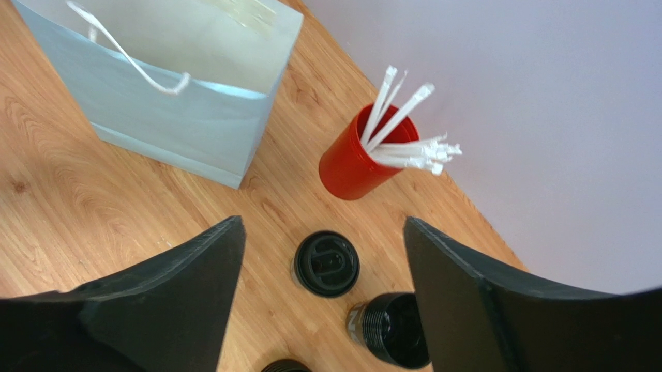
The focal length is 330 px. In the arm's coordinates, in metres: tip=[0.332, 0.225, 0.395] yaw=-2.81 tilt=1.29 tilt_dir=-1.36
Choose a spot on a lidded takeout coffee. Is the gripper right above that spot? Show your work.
Lidded takeout coffee: pixel (326, 264)
Where the gripper would land: (234, 289)
Offset right in the image ≈ 0.102 m
Offset up in the image ≈ 0.026 m
Image right, in the arm's axes = (cos(yaw), sin(yaw)) = (cos(-2.81), sin(-2.81)) = (-0.946, -0.326)
Image up, in the arm's axes = (-sin(yaw), cos(yaw)) = (0.326, -0.946)
Move = offset right × image right + offset up × image up = 0.102 × (-0.946, -0.326) + 0.026 × (0.326, -0.946) = (-0.088, -0.058) m
Target = tip + move = (0.332, 0.225) + (-0.088, -0.058) = (0.244, 0.167) m
Distance to move = √((-0.088)² + (-0.058)²) = 0.105 m
Lined up (within 0.02 m)? 0.105 ≥ 0.02, so no
